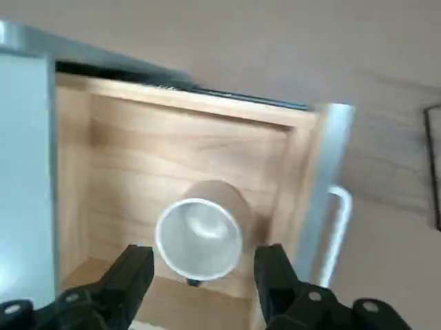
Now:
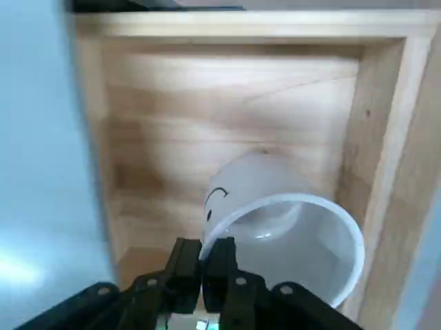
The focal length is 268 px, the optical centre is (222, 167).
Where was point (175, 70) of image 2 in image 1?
[147, 117]
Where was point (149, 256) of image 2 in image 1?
[106, 267]
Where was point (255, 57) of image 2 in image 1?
[209, 116]
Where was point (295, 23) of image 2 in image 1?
[222, 105]
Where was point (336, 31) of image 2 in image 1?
[250, 114]
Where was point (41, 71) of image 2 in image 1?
[35, 120]
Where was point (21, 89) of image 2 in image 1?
[19, 129]
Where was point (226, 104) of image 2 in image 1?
[184, 148]
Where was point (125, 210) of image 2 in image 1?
[91, 224]
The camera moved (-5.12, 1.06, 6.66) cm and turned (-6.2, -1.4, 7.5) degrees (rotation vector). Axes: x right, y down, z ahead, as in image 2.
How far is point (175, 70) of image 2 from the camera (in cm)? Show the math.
In image 1: (147, 117)
Lens distortion: small
Without the rotation = (147, 117) rotated by (6.2, 1.4, -7.5) degrees = (144, 97)
Disparity in x = 144 - 175 = -31 px
Pixels from centre = 144 - 222 = -78 px
Depth = (focal length * move right - pixels from centre * move ahead) / disparity = (268 * (-5.12) - (-78) * 6.66) / (-31) = (-1372.16 - (-519.48)) / (-31) = -852.68 / (-31) = 27.5 cm
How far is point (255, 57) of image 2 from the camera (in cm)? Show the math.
In image 1: (209, 116)
Lens distortion: small
Without the rotation = (209, 116) rotated by (6.2, 1.4, -7.5) degrees = (207, 87)
Disparity in x = 207 - 255 = -48 px
Pixels from centre = 207 - 222 = -15 px
Depth = (focal length * move right - pixels from centre * move ahead) / disparity = (268 * (-5.12) - (-15) * 6.66) / (-48) = (-1372.16 - (-99.9)) / (-48) = -1272.26 / (-48) = 26.5 cm
